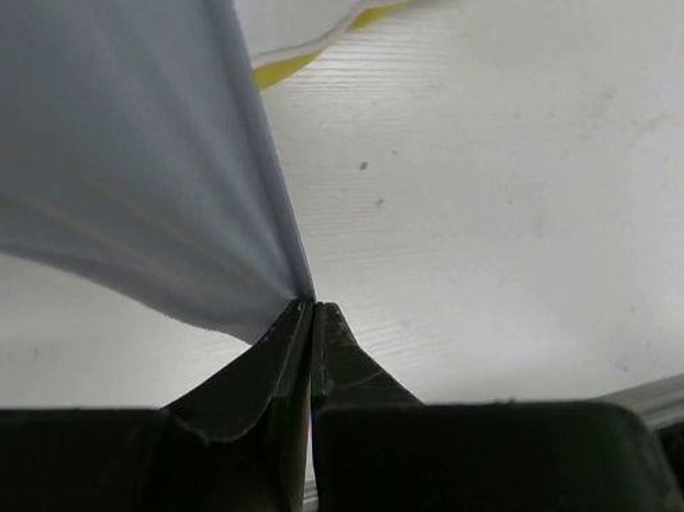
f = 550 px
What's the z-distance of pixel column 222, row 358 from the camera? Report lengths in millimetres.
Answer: About 333 mm from the camera.
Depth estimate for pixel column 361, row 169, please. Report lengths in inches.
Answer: Maybe 13.8 in.
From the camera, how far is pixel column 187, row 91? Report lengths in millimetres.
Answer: I'd estimate 246 mm.
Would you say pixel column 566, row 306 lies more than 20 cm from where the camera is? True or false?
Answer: true
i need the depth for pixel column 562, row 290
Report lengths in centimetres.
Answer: It's roughly 43.9 cm from the lens.
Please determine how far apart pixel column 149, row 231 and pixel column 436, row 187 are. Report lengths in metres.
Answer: roughly 0.199 m
